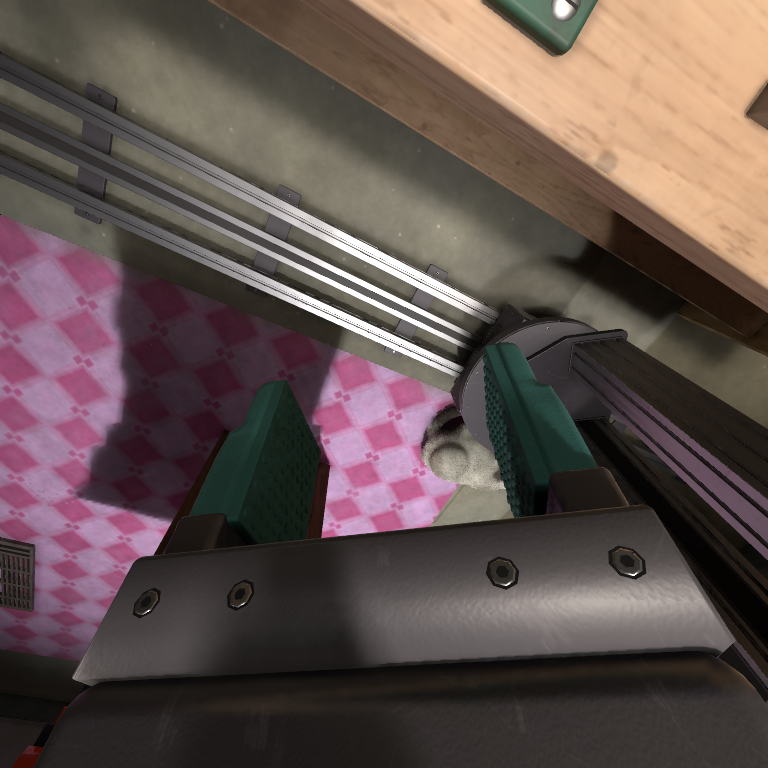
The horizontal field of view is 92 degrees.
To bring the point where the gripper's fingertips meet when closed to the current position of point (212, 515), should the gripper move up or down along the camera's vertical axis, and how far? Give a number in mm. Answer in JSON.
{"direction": "down", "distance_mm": 22}

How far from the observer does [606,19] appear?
0.157 m

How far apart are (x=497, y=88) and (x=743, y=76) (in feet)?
0.369

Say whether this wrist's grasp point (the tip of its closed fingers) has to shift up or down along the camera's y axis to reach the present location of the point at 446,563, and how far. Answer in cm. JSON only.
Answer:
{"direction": "down", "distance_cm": 2.1}

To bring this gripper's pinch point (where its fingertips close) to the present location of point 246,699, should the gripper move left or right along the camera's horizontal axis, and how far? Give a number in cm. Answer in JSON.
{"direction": "left", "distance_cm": 2.2}

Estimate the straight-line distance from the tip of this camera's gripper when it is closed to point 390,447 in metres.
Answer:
1.270

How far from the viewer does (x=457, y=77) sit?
0.168m

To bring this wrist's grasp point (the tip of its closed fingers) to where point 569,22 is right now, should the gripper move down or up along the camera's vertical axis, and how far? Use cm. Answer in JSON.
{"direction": "up", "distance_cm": 15.3}

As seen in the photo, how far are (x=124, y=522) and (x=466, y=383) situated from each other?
1497 mm

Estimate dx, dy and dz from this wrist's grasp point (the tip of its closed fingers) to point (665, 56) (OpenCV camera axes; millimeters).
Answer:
(121, -152, 32)

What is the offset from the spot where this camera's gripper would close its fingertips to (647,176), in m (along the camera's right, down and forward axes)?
(0.130, -0.112, 0.055)

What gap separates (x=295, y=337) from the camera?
115.2 centimetres

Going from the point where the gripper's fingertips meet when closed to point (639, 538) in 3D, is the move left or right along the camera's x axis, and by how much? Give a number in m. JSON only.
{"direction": "right", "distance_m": 0.036}

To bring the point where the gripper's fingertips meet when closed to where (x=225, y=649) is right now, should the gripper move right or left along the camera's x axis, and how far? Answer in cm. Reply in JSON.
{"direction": "left", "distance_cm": 2.7}

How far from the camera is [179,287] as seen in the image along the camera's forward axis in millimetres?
1062

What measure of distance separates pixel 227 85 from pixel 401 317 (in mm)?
687

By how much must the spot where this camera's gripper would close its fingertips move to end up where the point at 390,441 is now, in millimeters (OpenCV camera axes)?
(21, 205, 1235)

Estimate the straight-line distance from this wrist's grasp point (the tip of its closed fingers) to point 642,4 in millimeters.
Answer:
198

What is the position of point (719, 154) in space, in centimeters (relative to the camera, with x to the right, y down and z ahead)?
(16.6, -11.4, 18.3)

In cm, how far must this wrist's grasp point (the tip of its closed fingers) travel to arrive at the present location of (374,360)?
107.6
